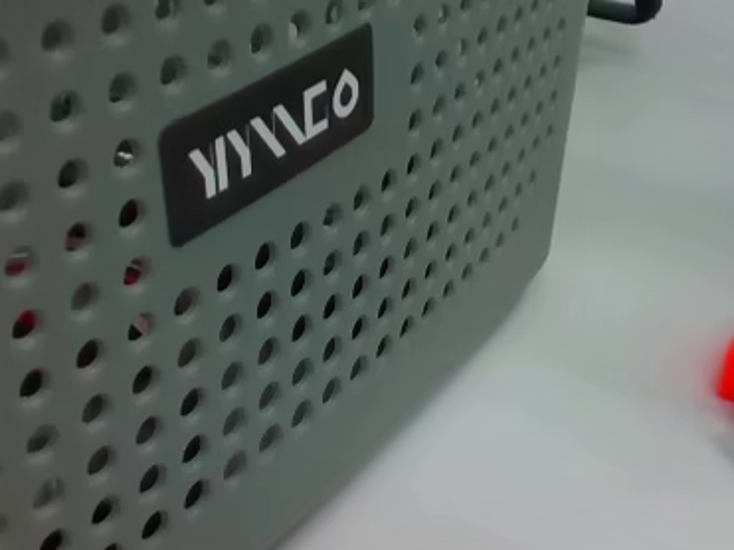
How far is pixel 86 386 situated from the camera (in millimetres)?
192

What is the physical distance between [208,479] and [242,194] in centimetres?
5.5

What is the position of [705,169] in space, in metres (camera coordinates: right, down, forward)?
(0.130, -0.041, 0.458)

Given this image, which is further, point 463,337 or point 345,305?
point 463,337

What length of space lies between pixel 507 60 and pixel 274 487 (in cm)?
11.5

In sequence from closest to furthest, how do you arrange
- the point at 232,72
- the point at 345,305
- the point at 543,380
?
the point at 232,72, the point at 345,305, the point at 543,380

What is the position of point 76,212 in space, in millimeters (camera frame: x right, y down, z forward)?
(-42, -9, 178)

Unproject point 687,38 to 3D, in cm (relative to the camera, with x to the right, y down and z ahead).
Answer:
(16.2, -12.0, 59.9)

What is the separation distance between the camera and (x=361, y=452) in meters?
0.279

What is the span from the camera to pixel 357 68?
226 mm

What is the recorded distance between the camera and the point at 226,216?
0.675 feet

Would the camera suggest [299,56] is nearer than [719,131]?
Yes

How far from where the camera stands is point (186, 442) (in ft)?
0.712

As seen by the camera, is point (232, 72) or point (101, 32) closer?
point (101, 32)

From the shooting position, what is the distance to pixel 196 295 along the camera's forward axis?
20.7 centimetres

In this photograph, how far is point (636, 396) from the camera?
325 millimetres

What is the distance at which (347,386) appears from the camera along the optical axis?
260mm

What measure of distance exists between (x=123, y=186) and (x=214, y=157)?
0.020 m

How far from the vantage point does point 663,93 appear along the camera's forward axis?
52.7cm

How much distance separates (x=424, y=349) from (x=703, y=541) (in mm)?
78

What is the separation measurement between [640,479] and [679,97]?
27.4 cm

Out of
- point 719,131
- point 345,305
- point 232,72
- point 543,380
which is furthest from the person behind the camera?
point 719,131

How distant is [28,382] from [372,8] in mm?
93
